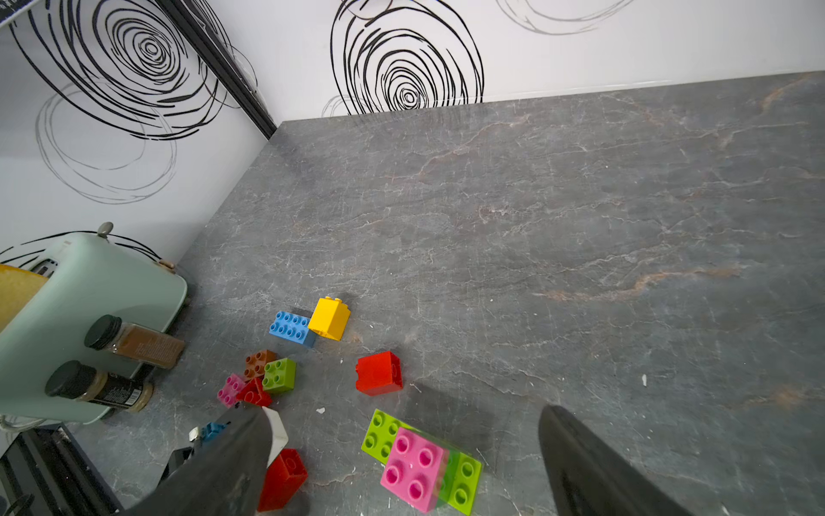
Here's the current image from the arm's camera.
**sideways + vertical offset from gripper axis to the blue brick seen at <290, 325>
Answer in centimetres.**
15.5 cm left; 16.2 cm down

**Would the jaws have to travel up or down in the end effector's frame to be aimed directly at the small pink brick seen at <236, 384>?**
down

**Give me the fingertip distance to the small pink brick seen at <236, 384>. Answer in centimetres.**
about 35.9 cm

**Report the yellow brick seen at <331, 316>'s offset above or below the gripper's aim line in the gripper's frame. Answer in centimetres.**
13.2 cm down

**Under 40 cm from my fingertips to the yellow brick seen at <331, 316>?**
yes

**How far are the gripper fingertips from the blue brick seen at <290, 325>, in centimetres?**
about 33.1 cm

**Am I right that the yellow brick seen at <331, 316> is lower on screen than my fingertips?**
no

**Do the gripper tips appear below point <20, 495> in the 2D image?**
no

